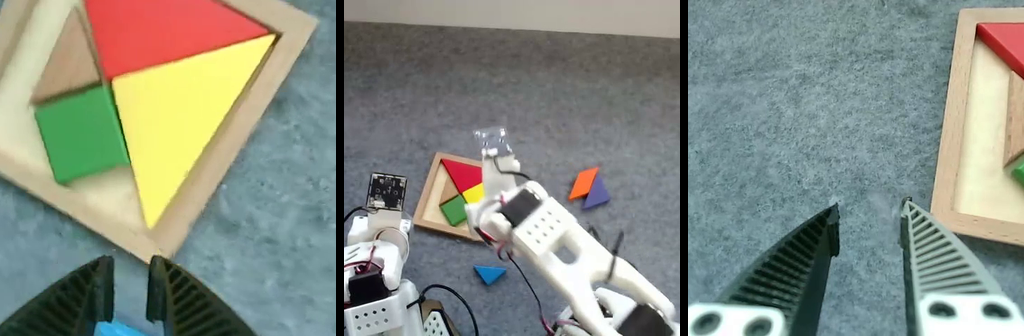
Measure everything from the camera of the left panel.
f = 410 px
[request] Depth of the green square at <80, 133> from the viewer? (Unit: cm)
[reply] 17.4 cm.
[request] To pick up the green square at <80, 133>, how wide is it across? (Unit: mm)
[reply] Looks like 34 mm.
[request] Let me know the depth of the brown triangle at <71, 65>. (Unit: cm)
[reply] 17.3 cm or so.
